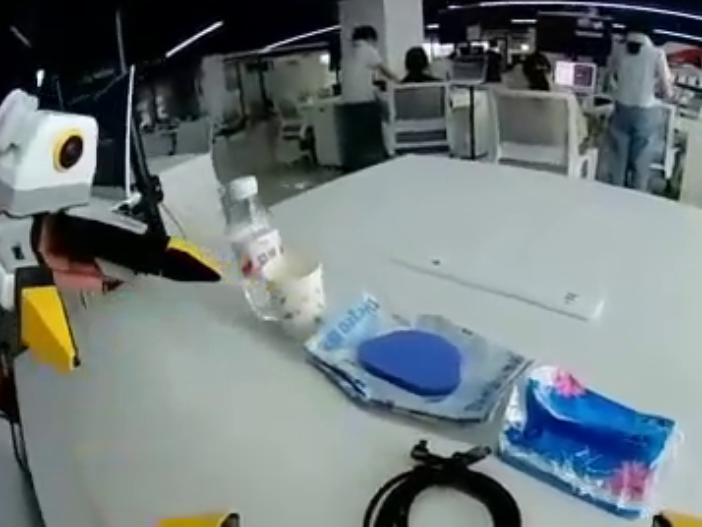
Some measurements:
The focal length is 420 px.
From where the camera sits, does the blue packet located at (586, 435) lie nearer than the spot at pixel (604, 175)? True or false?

True

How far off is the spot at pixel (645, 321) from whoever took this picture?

Roughly 388mm

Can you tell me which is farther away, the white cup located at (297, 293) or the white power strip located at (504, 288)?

The white power strip

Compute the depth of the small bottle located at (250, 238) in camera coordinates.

Roughly 462mm

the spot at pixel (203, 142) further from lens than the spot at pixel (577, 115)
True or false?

True

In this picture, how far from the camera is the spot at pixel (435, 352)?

Roughly 384mm

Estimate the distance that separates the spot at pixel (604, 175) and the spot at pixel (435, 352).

Roughly 2640mm

